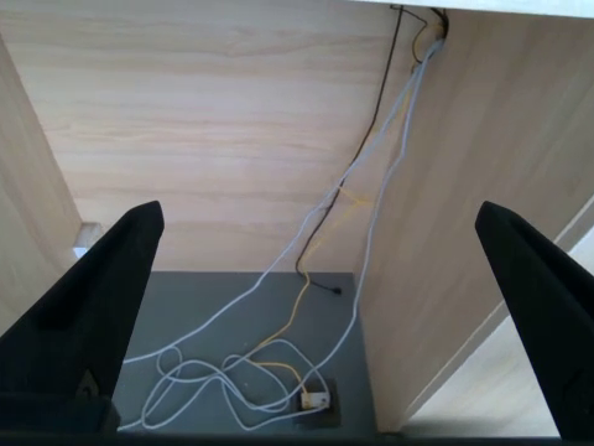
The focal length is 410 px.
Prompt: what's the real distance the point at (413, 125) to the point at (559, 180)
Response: 39.9 cm

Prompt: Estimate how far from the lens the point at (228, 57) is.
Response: 75.2 cm

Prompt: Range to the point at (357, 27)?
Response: 72.2 cm

